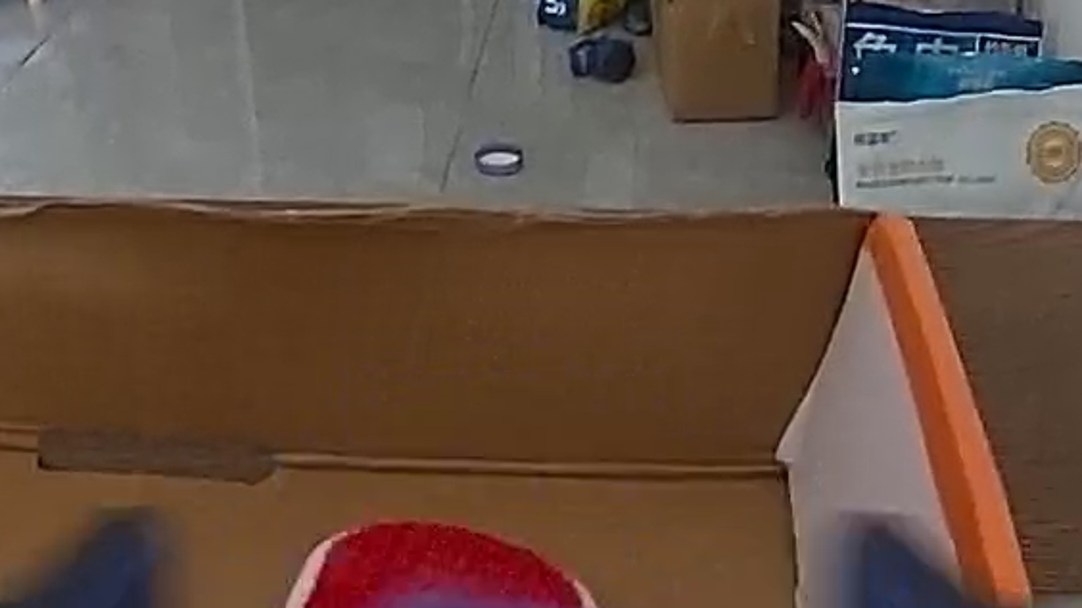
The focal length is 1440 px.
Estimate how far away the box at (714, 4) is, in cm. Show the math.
True span ≈ 19.1 cm
Edges: (653, 7), (784, 2)
Span in pixels = √((784 − 653)² + (7 − 2)²) = 131 px
Depth = focal length × true span ÷ span in pixels = 1440 × 19.1 ÷ 131 = 210.0 cm
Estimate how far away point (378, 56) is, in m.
2.430
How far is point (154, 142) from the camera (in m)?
2.191
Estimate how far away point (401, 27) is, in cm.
251.6
